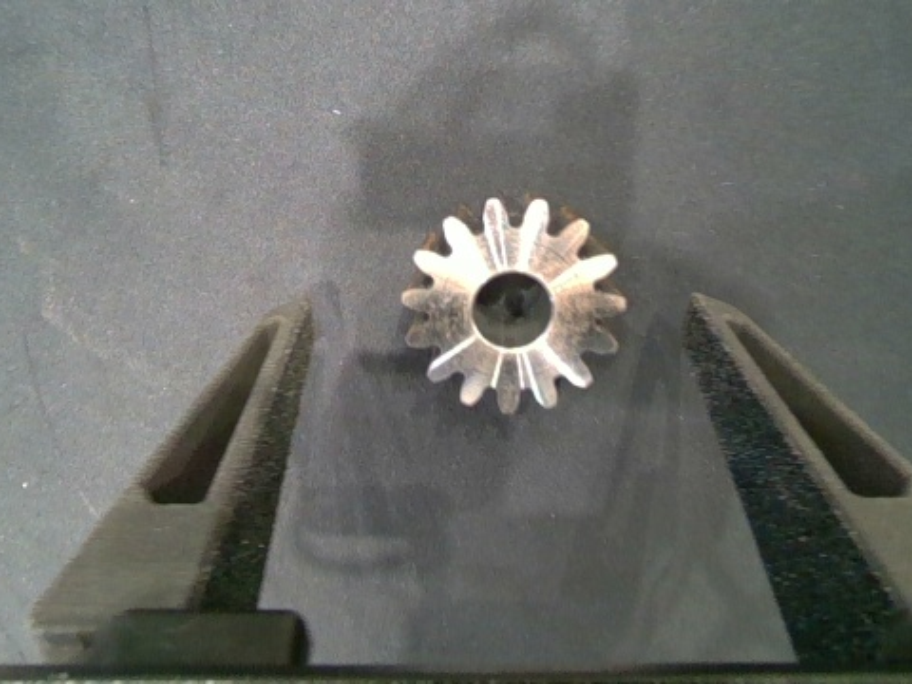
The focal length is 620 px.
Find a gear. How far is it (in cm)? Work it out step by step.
Position in the image: (512, 303)
Endpoints: (407, 306), (624, 306)
Size in the image = 624 - 407 = 217 px
True size ≈ 4.0 cm
Depth = focal length * true size / size in the image = 620 * 4.0 / 217 = 11.4 cm
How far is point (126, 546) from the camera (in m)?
0.071
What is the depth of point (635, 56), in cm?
12.8
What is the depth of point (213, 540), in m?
0.071
